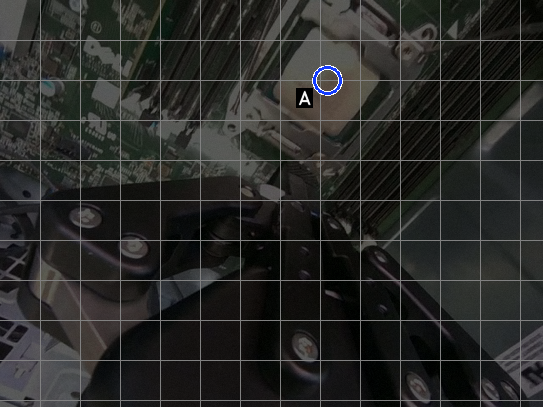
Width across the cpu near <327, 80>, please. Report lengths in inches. The cpu near <327, 80>: about 1.7 inches.
